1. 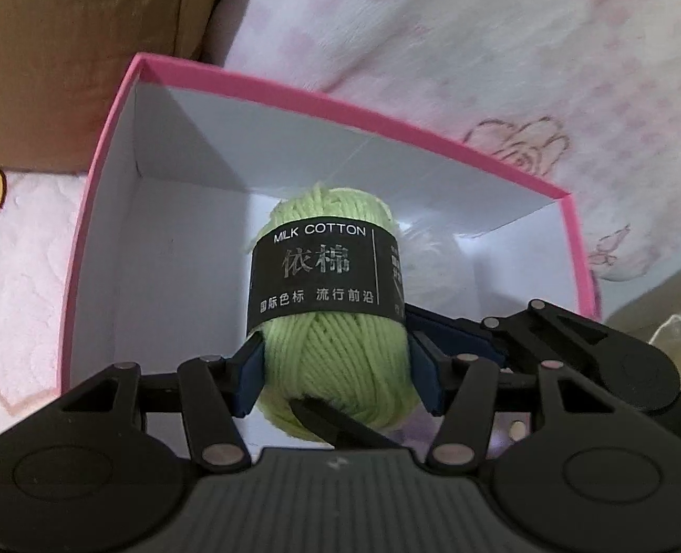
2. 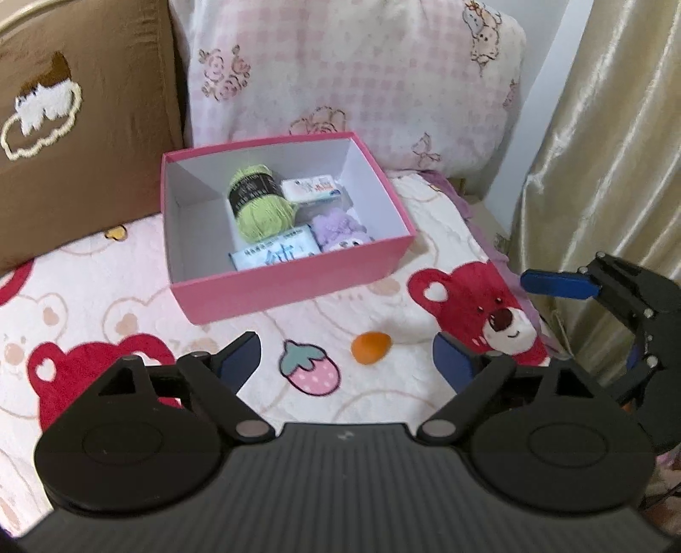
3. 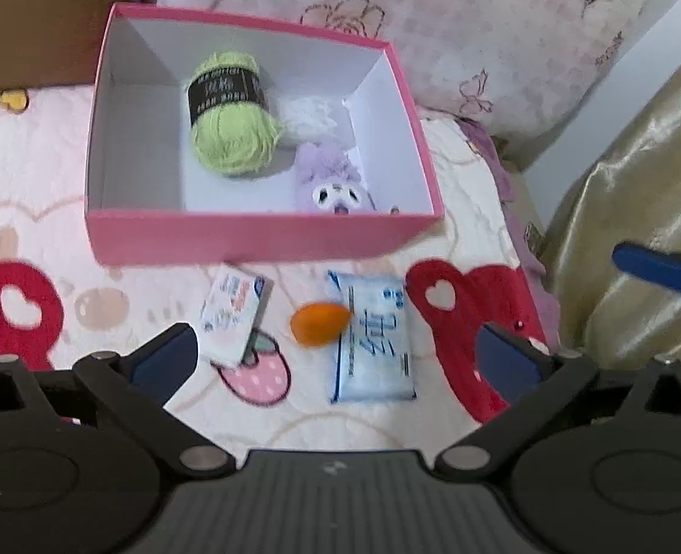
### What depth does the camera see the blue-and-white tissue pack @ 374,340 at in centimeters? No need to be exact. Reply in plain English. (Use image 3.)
The depth at the blue-and-white tissue pack @ 374,340 is 42 centimetres.

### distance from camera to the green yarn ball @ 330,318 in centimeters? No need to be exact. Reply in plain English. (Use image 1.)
The camera is separated from the green yarn ball @ 330,318 by 13 centimetres.

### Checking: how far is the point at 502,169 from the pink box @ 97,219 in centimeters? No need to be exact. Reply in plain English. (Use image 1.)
Going straight from the point at 502,169 to the pink box @ 97,219 covers 22 centimetres.

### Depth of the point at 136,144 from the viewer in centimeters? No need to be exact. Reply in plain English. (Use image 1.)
The photo places the point at 136,144 at a depth of 19 centimetres.

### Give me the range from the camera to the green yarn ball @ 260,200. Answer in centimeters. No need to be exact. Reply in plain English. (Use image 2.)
From the look of it, the green yarn ball @ 260,200 is 40 centimetres from the camera.

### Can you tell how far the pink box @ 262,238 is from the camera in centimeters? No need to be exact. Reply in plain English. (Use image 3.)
The pink box @ 262,238 lies at roughly 35 centimetres from the camera.

